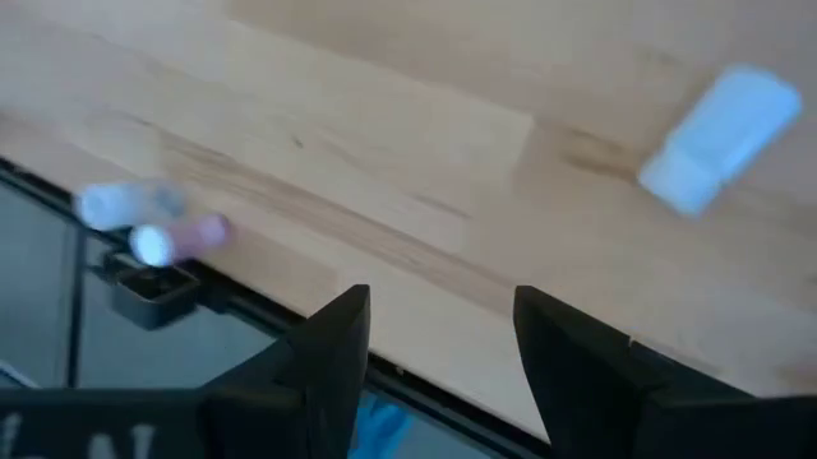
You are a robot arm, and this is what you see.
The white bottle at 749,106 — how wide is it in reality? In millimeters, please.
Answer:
33 millimeters, roughly.
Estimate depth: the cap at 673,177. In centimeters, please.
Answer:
19.0 centimeters or so.
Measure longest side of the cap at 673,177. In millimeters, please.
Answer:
Best guess, 32 millimeters.
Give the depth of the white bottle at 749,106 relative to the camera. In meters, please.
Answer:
It's about 0.176 meters away.
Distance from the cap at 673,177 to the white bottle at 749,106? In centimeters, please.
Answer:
Looks like 4.0 centimeters.
